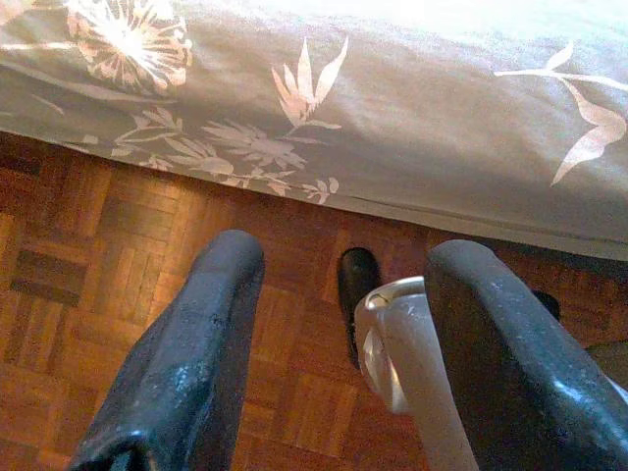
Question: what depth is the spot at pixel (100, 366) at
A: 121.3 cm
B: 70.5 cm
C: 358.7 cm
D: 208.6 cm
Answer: B

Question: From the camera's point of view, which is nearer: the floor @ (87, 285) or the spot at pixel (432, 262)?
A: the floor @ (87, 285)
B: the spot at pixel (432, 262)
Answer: B

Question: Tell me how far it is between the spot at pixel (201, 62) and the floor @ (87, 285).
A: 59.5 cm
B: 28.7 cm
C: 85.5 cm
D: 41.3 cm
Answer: A

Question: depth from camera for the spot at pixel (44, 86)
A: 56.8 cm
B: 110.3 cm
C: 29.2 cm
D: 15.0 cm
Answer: C

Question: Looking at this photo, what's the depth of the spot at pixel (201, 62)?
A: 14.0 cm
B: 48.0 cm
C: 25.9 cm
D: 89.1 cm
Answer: C

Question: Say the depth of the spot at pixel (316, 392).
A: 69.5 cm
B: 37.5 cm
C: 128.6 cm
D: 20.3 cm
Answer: A

